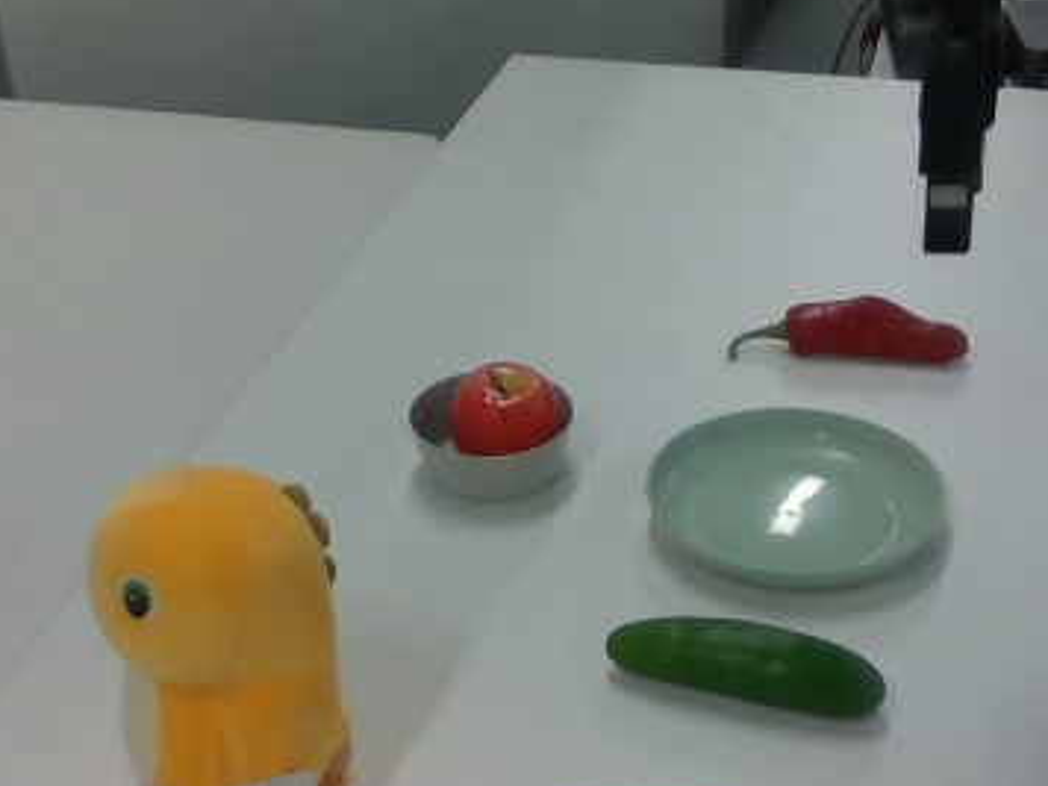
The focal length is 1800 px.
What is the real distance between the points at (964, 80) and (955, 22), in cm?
3.7
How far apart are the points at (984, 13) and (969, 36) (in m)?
0.014
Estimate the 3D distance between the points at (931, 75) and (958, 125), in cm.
2.6
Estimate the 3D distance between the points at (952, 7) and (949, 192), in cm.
8.4
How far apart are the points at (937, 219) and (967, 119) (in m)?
0.056
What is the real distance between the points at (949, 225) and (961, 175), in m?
0.035
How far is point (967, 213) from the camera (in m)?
0.851
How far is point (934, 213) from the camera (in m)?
0.849
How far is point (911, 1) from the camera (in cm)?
83.2
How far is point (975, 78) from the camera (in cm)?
80.2
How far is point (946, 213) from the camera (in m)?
0.848
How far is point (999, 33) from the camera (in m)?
0.863
